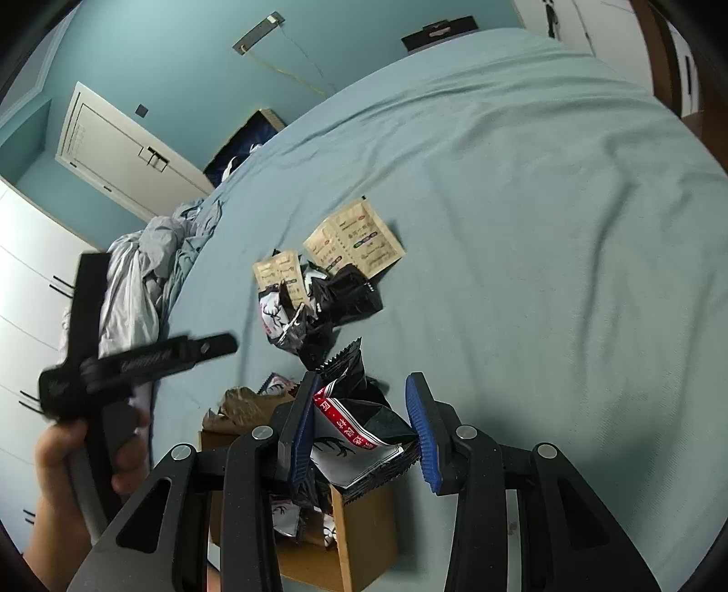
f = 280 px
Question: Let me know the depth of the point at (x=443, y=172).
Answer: 290 millimetres

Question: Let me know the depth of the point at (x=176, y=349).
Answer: 150 millimetres

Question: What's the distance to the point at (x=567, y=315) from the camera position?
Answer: 168 millimetres

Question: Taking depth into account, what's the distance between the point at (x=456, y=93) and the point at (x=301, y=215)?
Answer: 333 millimetres

